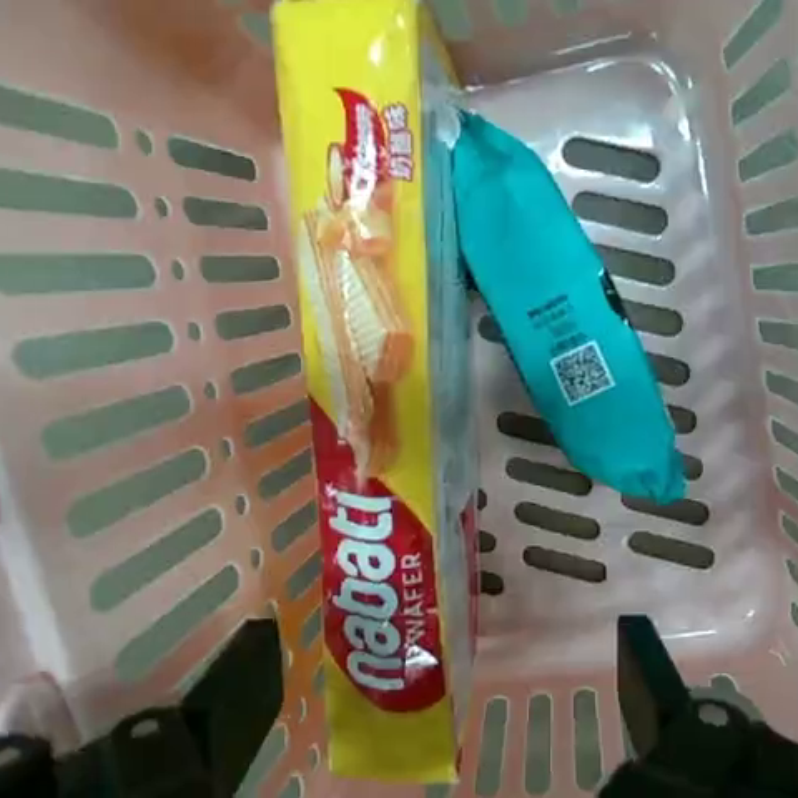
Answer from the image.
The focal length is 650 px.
[request] If the yellow packet seen at (363, 70) started tipping sideways toward the small teal packet seen at (544, 283), which side of the yellow packet seen at (363, 70), right or left as the camera sees it, would need a brace?
[reply] Right
[request] If the gripper were directly over the yellow packet seen at (363, 70) but should be over the small teal packet seen at (544, 283), which way should it shift to correct the error, right or left?
[reply] Right
